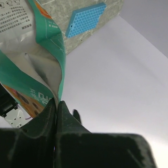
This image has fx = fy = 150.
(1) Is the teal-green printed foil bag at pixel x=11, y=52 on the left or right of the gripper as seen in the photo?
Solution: That's left.
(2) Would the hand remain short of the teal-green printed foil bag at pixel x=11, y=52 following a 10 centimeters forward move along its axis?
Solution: no
